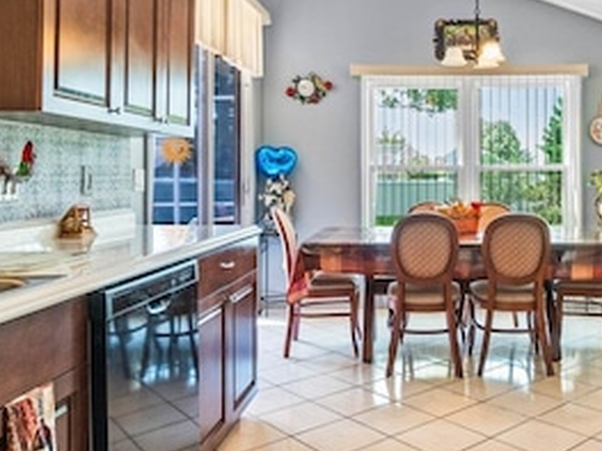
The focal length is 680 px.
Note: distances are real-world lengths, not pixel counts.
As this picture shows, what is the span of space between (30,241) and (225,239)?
658 mm

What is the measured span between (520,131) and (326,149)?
171 centimetres

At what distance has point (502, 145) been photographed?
570 centimetres

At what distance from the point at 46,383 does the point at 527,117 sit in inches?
194

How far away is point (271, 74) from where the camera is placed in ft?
19.5

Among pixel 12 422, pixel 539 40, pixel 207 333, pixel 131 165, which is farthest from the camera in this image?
pixel 539 40

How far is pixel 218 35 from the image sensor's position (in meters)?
4.71

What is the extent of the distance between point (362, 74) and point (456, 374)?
2943 mm

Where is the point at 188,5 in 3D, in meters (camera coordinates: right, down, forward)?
(-0.53, -1.08, 3.39)

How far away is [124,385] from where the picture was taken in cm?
186

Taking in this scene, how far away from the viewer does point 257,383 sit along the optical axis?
11.8 feet

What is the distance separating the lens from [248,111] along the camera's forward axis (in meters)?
5.71

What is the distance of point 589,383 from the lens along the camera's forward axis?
3523mm

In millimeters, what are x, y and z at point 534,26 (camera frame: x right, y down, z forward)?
(2019, -1725, 5495)

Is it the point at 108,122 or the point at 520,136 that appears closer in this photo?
the point at 108,122

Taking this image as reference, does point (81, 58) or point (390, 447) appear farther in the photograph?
point (390, 447)

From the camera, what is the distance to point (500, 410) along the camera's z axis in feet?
10.5

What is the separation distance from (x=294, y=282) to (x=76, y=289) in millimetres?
2739

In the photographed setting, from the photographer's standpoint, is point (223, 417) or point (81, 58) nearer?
point (81, 58)

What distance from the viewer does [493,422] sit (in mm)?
3044

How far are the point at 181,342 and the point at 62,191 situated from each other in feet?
3.51

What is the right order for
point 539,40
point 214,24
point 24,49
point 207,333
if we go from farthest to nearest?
point 539,40, point 214,24, point 207,333, point 24,49

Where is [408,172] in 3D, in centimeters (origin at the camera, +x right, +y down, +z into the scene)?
(96, -47, 587)
